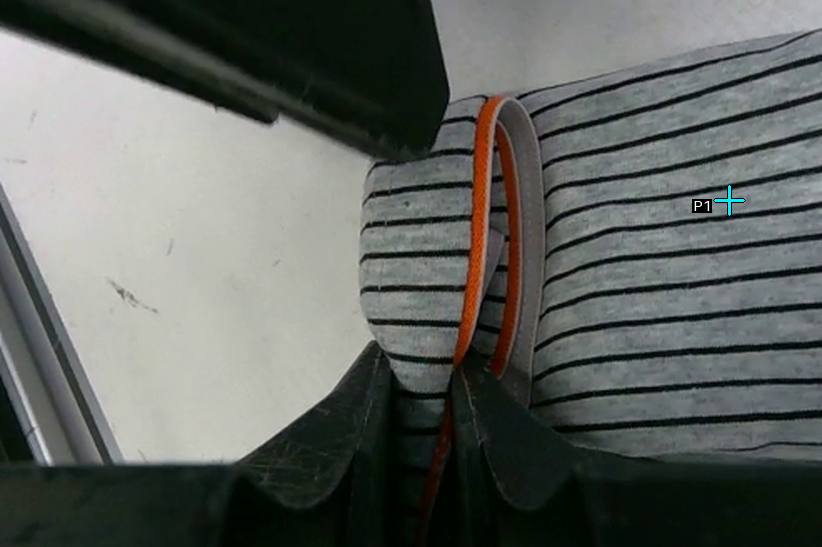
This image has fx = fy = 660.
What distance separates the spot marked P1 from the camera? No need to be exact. From the lens, the spot marked P1 is about 0.12 metres away.
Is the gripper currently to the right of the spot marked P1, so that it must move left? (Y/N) N.
